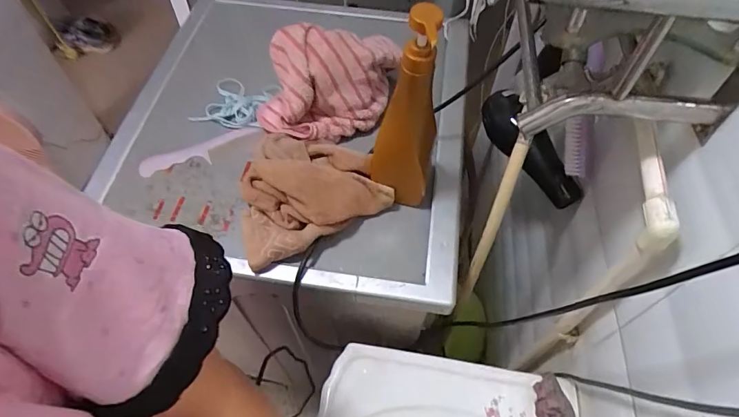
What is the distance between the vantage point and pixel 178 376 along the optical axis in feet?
0.920

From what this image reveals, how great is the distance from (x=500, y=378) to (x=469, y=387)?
2.04 inches

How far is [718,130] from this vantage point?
1.339 ft

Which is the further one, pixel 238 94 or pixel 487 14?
pixel 487 14

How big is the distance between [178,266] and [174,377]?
0.071 meters

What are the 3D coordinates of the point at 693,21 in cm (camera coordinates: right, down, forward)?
(25.7, -14.8, 34.4)

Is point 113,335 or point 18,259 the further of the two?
point 113,335

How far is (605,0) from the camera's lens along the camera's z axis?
338 millimetres

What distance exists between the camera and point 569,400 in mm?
631

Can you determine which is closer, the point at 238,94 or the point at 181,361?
the point at 181,361

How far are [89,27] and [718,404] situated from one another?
2913 millimetres

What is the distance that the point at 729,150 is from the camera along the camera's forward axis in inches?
15.95

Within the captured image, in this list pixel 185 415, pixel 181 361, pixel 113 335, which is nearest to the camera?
pixel 113 335

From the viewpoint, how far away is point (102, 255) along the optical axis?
0.237 meters

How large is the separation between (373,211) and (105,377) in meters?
0.429

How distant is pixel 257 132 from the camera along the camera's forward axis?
707 millimetres

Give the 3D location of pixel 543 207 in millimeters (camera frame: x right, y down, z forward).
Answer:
(389, -2, 970)

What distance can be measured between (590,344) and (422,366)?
0.786 feet

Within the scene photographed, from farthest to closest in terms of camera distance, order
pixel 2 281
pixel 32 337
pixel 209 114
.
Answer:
pixel 209 114 > pixel 32 337 > pixel 2 281

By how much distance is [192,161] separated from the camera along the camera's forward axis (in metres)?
0.693

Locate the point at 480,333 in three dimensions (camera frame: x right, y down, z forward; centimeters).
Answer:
(26.8, 30.3, 105.2)

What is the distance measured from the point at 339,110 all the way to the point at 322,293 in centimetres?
29.1

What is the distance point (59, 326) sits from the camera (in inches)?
8.80
